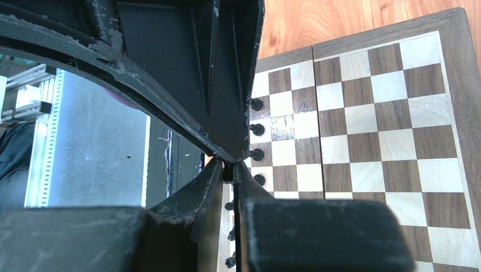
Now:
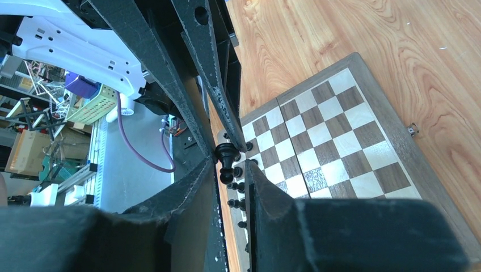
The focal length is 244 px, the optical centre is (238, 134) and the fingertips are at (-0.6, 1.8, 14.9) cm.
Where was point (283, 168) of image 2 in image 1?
[297, 148]
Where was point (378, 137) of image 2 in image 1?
[447, 151]
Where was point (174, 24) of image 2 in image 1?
out of view
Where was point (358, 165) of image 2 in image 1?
[403, 177]
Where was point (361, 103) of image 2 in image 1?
[438, 93]
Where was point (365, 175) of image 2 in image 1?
[409, 194]
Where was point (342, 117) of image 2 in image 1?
[403, 106]
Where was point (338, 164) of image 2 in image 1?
[375, 167]
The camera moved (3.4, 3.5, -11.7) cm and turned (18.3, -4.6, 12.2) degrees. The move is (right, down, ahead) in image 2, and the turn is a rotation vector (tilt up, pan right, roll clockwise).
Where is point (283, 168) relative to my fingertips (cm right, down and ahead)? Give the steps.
Same point in image 1: (297, 148)
Lens distortion: small
With the camera's turn undone = (297, 148) rotated by (-18.3, 4.6, -12.2) degrees = (333, 215)
Parallax in x = 333 - 283 = 50 px
Pixels from centre = 333 - 238 = 95 px
Depth = (focal length × move right - pixels from centre × move ahead) / parallax = (244 × 3.4 - 95 × (-11.7)) / 50 = (829.6 - (-1111.5)) / 50 = 1941.1 / 50 = 38.8 cm
Right of the camera = (x - centre x) × depth / focal length = (283 - 238) × 38.8 / 244 = 7.2 cm
Down from the camera = (y - centre y) × depth / focal length = (168 - 134) × 38.8 / 244 = 5.4 cm
From the fingertips = (right, down, depth) - fingertips = (7.2, 5.4, 38.8) - (-0.6, 1.8, 14.9) = (7.8, 3.6, 23.9) cm
Between the fingers? no
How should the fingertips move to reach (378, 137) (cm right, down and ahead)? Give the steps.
Same point in image 1: (447, 151)
Lens distortion: small
With the camera's turn undone = (447, 151) rotated by (-18.3, 4.6, -12.2) degrees = (502, 183)
Parallax in x = 502 - 378 = 124 px
Pixels from centre = 502 - 238 = 264 px
Depth = (focal length × move right - pixels from centre × move ahead) / parallax = (244 × 3.4 - 264 × (-11.7)) / 124 = (829.6 - (-3088.8)) / 124 = 3918.4 / 124 = 31.6 cm
Right of the camera ≈ 18.3 cm
Down from the camera ≈ 0.4 cm
From the fingertips = (right, down, depth) - fingertips = (18.3, 0.4, 31.6) - (-0.6, 1.8, 14.9) = (18.9, -1.4, 16.7) cm
Between the fingers? no
